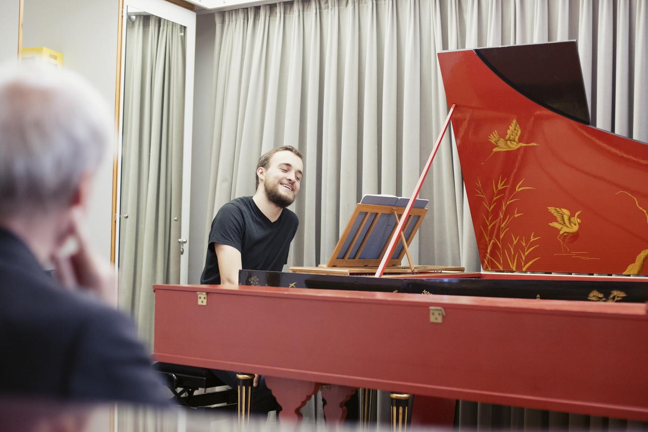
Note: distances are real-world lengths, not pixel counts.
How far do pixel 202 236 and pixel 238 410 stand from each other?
2.31 meters

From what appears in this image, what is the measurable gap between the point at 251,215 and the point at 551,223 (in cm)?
130

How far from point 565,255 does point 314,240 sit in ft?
5.81

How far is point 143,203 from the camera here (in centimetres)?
379

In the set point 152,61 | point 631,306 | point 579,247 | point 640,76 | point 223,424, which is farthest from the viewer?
point 152,61

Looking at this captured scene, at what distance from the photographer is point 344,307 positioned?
5.65 ft

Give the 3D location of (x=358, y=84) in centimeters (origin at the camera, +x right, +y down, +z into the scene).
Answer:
(19, -73, 368)

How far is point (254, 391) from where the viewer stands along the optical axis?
244 cm

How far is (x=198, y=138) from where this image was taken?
4.29 meters

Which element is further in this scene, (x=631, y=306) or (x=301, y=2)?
(x=301, y=2)

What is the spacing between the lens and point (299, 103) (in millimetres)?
3812

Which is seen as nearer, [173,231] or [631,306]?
[631,306]

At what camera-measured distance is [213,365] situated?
191cm

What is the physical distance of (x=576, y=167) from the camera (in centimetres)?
208

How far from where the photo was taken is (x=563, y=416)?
2.59 meters

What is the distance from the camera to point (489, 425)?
2887 millimetres

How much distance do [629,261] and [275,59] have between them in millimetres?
2458

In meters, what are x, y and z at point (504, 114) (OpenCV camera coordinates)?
(0.59, -0.33, 2.17)

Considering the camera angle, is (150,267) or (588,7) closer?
(588,7)

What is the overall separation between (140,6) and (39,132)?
133 inches

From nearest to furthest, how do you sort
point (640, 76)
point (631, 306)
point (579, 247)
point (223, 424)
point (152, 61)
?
point (223, 424)
point (631, 306)
point (579, 247)
point (640, 76)
point (152, 61)

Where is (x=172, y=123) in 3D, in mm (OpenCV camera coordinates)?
(-890, -545, 3962)

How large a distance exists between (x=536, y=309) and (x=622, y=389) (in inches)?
9.4
